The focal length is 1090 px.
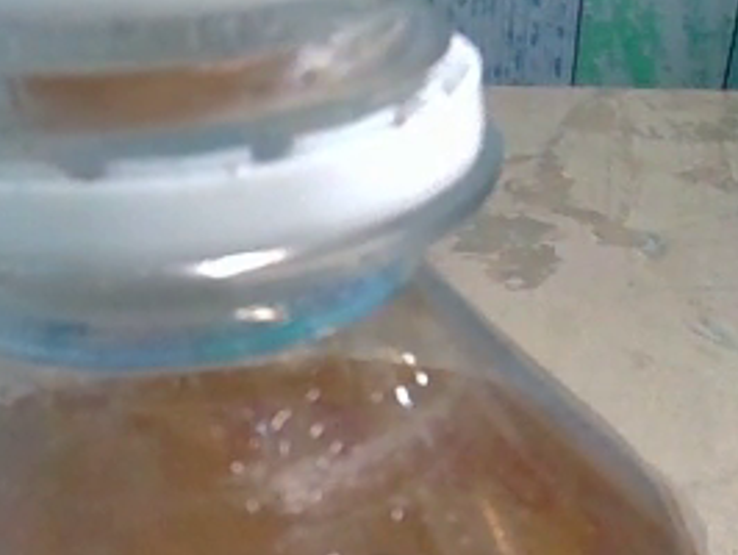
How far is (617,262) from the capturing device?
413 millimetres

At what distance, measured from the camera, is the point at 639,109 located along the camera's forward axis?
559 mm

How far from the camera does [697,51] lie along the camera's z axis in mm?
637

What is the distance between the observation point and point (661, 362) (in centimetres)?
35.2

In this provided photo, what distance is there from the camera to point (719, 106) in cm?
56.1

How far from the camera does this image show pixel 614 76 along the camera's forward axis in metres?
0.648

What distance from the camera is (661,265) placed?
41.1 centimetres

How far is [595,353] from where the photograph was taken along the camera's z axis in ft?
1.171

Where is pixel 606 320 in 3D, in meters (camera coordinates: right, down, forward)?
(0.078, 0.015, 0.375)

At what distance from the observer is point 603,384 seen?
34.1 cm
